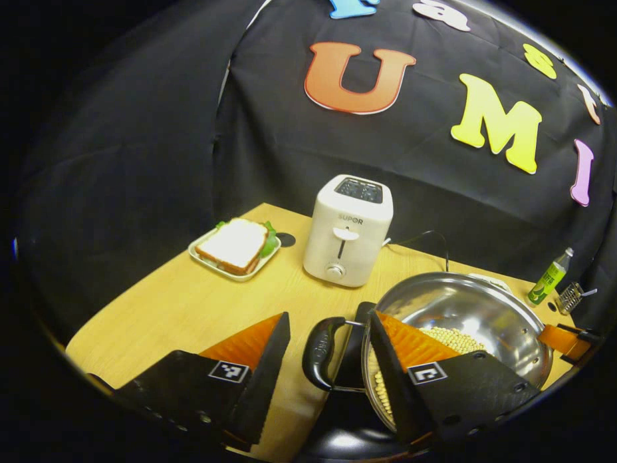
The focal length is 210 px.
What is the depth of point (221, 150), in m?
0.57
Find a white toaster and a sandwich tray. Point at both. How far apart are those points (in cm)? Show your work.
White toaster: pixel (352, 215), depth ≈ 28.3 cm
Sandwich tray: pixel (195, 255), depth ≈ 29.0 cm
Difference across the image ≈ 26.2 cm
Depth difference = 29.0 - 28.3 = 0.7 cm
Distance = √(difference across the image² + depth difference²) = √(26.2² + 0.7²) = 26.2 cm
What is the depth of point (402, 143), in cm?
52.2
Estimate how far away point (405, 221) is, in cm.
59.8
